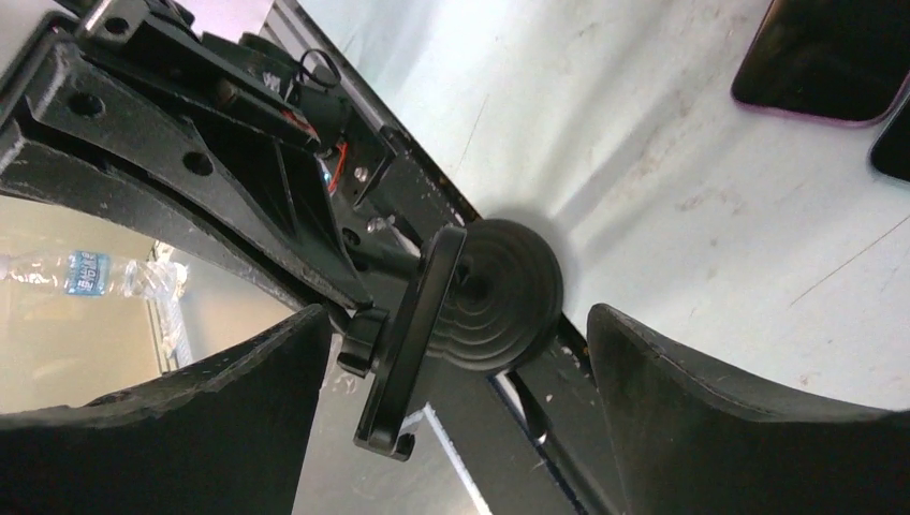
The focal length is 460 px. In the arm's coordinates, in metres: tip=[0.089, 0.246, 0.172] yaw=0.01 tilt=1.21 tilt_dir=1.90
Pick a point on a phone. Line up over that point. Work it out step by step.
Phone: at (825, 63)
Spot straight below the gripper: (456, 313)
Gap right in the image ≈ 0.104 m
Gap up in the image ≈ 0.127 m
Image right, in the arm's axes = (cos(yaw), sin(yaw)) = (cos(0.01), sin(0.01)) = (1.000, 0.010)
Image up, in the arm's axes = (-sin(yaw), cos(yaw)) = (-0.010, 1.000)
Move = gap right × image right + gap up × image up = 0.104 × (1.000, 0.010) + 0.127 × (-0.010, 1.000) = (0.103, 0.128) m
New position = tip + move = (0.089, 0.246) + (0.103, 0.128) = (0.192, 0.374) m
Distance to move = √(0.103² + 0.128²) = 0.164 m
Lined up before moving (within 0.02 m)? 0.164 ≥ 0.02, so no
